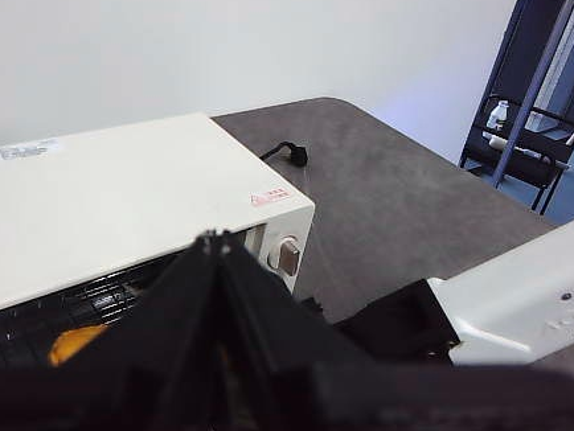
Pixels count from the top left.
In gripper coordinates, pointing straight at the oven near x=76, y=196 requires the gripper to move down.
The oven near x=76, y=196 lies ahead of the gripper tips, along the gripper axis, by 0.36 meters.
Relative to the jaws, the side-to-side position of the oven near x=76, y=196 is 0.12 meters to the left.
